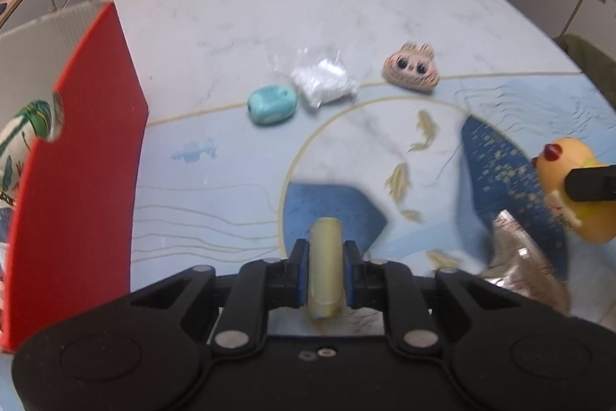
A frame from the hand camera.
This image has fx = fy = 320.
So if the foil packet at (519, 268) were to go to where the monster-face plush at (410, 67) is, what's that move in the camera's left/right, up/down and forward/back?
Left 4.0 centimetres / up 15.3 centimetres / forward 11.6 centimetres.
How do I get the teal oval case at (270, 104) to the location of the foil packet at (519, 268)? Answer in camera directions: left/right, up/down, forward/back.
Right 15.8 centimetres / down 10.8 centimetres / back 7.1 centimetres.
Quick one: the teal oval case at (270, 104) wider than 6.9 centimetres? (Y/N)
N.
